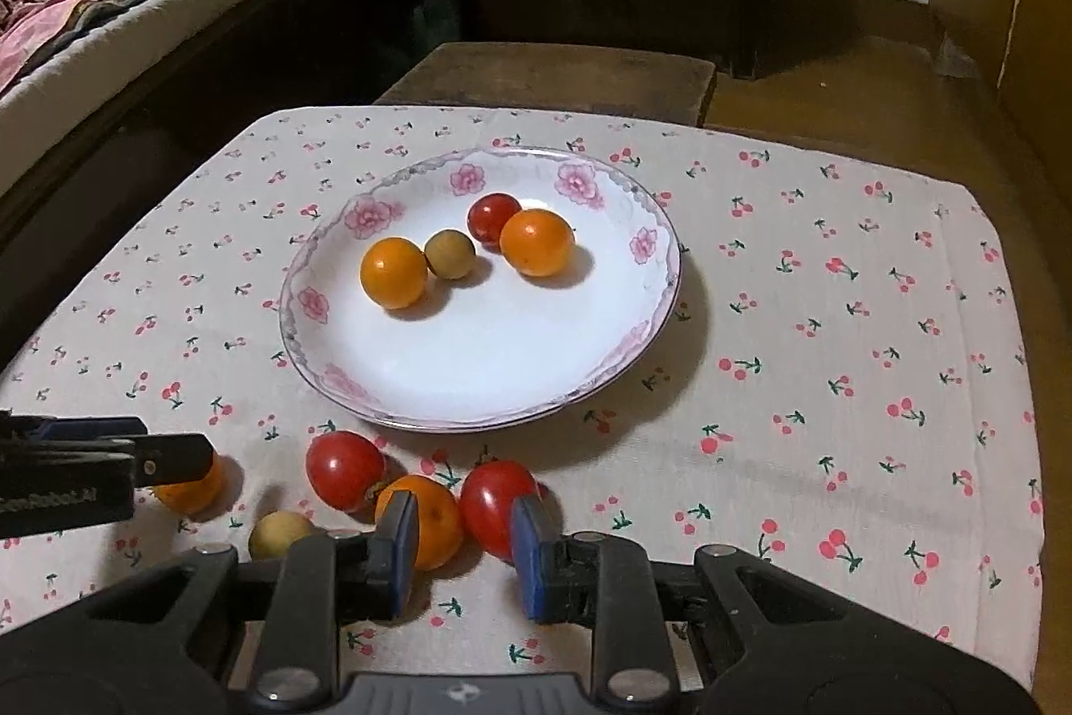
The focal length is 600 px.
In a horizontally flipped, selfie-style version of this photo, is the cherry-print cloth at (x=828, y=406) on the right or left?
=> Left.
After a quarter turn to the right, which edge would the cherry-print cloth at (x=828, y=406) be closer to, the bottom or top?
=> Bottom.
